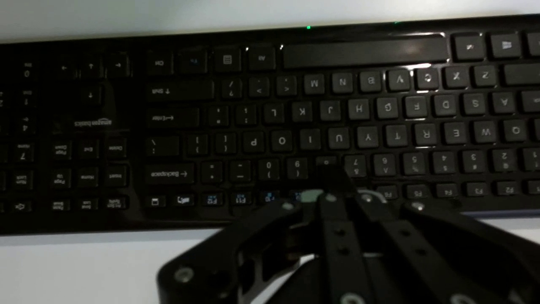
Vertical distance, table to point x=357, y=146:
19 mm
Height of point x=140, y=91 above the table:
15 mm
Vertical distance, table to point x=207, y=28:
0 mm
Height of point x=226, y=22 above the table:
0 mm
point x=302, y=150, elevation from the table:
19 mm
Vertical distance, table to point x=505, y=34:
15 mm
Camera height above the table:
224 mm
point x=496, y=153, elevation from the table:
20 mm
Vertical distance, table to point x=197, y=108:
18 mm
